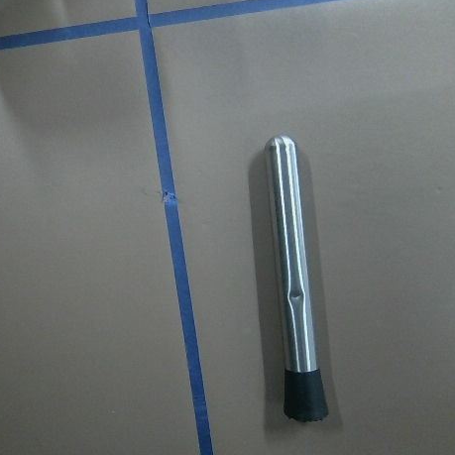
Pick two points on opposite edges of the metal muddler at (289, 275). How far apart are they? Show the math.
Actual size: about 20.6 cm
Opposite edges: (273, 137), (307, 420)
Size in the image = sqrt((307 - 273)^2 + (420 - 137)^2) = 285 px
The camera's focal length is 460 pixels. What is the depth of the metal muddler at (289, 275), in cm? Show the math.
Distance from the camera = focal length * actual size / size in the image = 460 * 20.6 / 285 = 33.2 cm
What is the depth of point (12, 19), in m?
0.348
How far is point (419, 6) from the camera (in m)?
0.351
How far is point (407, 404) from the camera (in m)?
0.358
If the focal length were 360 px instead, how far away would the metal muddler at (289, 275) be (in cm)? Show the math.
Distance from the camera = focal length * actual size / size in the image = 360 * 20.6 / 285 = 26.0 cm
